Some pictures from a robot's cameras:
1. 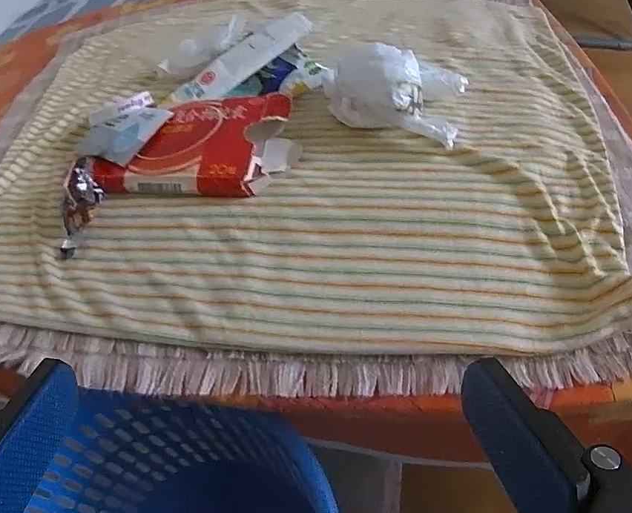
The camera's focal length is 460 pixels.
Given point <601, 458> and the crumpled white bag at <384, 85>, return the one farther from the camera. The crumpled white bag at <384, 85>
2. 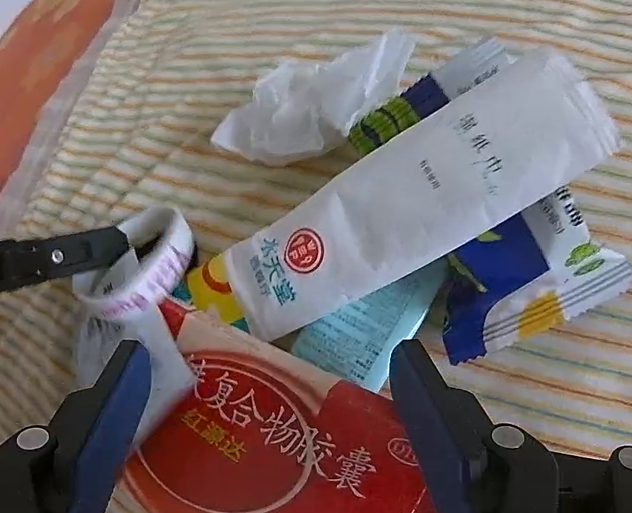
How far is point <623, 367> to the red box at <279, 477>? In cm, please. 11.0 centimetres
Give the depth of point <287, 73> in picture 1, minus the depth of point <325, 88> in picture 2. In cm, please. 19.5 centimetres
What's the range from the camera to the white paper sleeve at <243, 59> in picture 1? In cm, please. 34.8 centimetres
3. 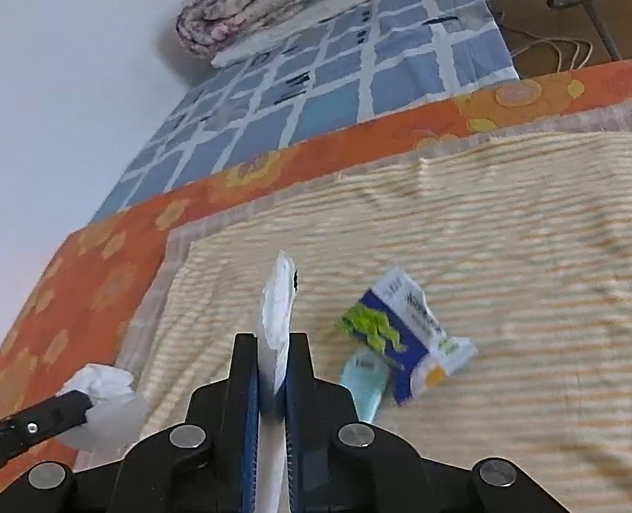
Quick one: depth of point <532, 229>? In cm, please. 34.2 centimetres
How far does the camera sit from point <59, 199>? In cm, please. 96.3 centimetres
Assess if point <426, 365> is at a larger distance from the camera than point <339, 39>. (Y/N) N
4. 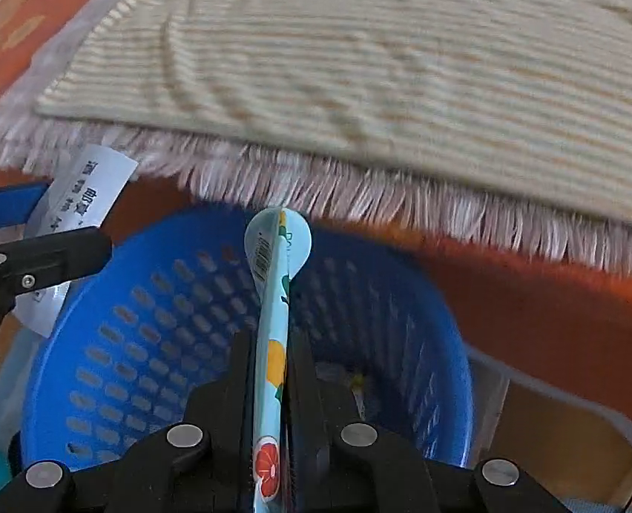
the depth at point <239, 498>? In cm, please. 6.6 centimetres
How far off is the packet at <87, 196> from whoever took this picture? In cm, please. 16.2 centimetres
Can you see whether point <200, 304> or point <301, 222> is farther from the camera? Point <200, 304>
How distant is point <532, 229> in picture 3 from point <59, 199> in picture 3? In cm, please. 100.9 centimetres
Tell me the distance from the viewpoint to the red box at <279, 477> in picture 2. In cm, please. 11.8 centimetres
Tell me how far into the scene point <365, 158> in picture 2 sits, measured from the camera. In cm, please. 14.0 centimetres
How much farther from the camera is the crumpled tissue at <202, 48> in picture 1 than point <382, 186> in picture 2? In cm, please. 24.2 centimetres
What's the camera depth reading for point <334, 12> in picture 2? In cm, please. 22.2 centimetres
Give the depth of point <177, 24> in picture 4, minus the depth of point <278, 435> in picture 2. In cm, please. 15.6 centimetres
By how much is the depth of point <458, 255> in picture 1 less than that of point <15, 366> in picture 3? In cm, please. 40.4 centimetres
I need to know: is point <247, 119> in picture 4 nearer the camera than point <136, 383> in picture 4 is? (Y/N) Y
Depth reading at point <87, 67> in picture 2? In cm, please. 32.6 centimetres
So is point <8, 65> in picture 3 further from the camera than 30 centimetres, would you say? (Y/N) Y
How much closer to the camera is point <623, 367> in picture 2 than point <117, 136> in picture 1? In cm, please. 19.9 centimetres
